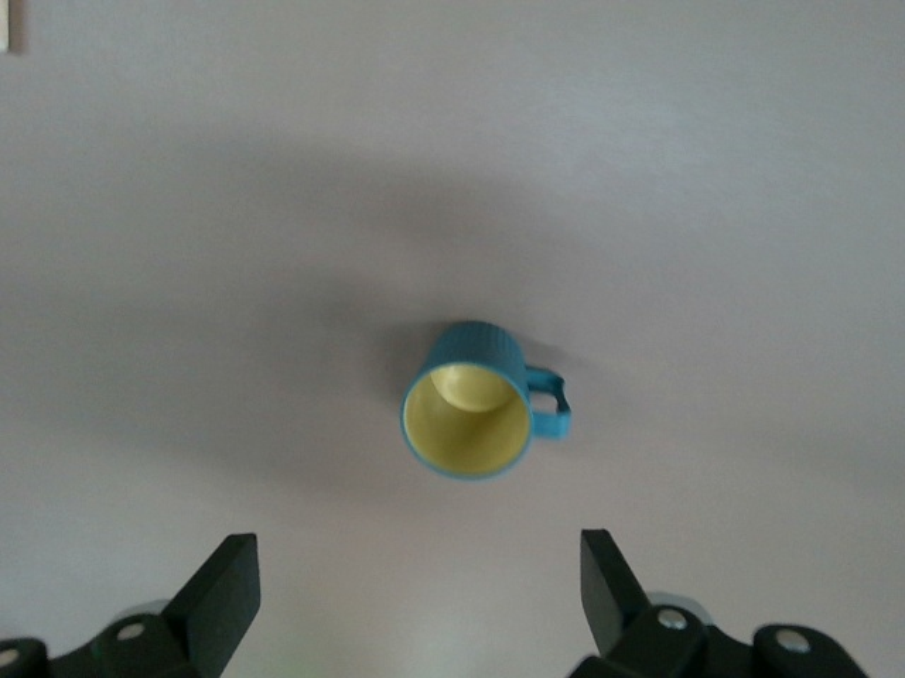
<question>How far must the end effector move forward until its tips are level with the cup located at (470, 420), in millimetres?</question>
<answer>About 256 millimetres.</answer>
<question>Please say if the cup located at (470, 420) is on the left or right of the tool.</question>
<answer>Right.</answer>
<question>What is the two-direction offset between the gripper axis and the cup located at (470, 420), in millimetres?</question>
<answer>Right by 24 millimetres, down by 31 millimetres.</answer>
